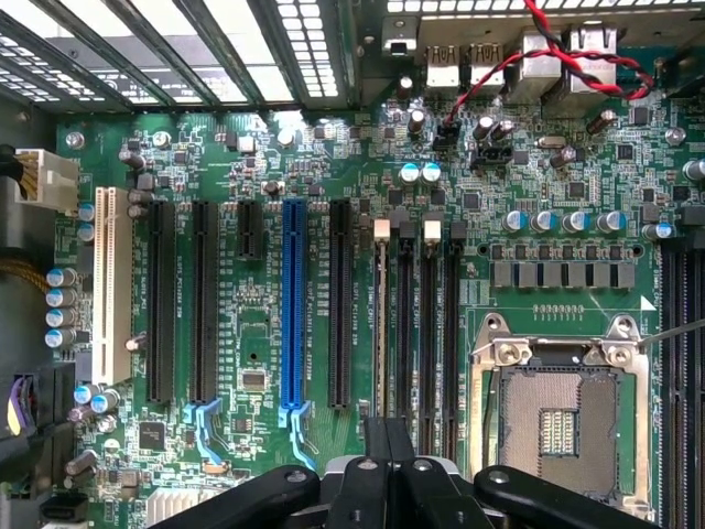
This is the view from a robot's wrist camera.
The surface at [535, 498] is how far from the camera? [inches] Looks like 3.5 inches.
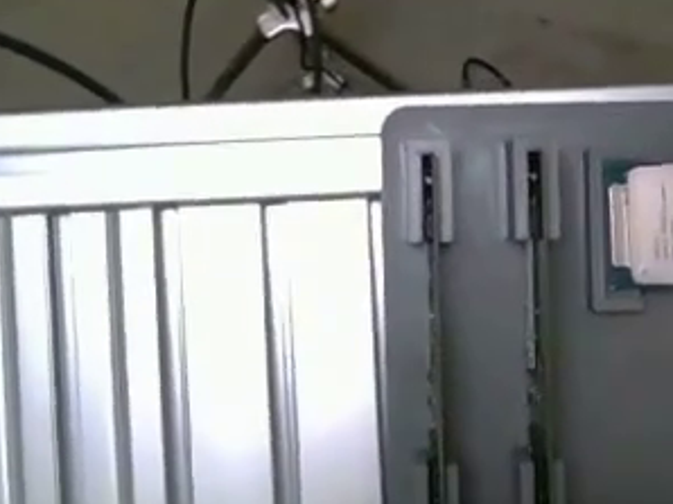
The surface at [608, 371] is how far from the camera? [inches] Looks like 12.4 inches.
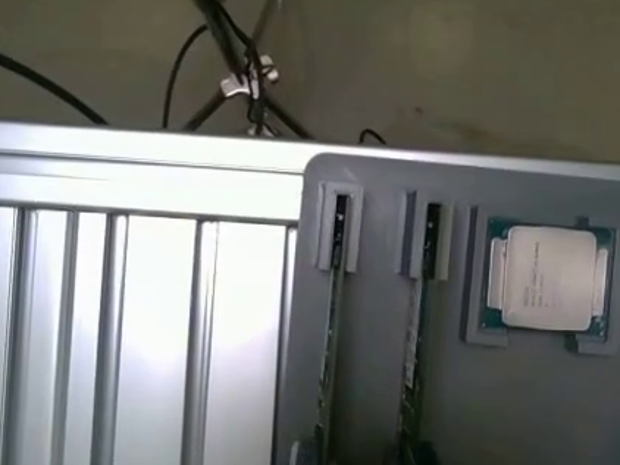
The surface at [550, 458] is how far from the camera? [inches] Looks like 9.7 inches.
